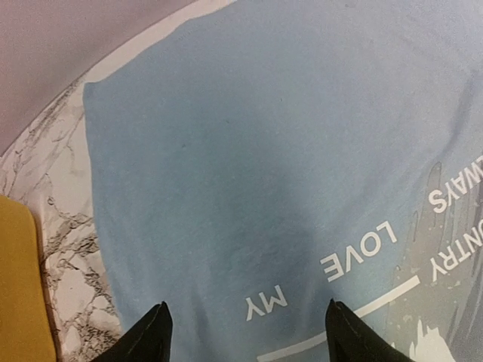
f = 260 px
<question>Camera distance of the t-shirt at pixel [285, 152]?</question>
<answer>Approx. 5.7 inches.</answer>
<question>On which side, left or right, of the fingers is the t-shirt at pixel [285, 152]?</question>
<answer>Right.</answer>
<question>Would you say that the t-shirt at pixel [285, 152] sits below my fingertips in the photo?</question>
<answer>No.</answer>
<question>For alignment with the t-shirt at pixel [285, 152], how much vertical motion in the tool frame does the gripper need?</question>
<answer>Up: 1.7 inches.</answer>
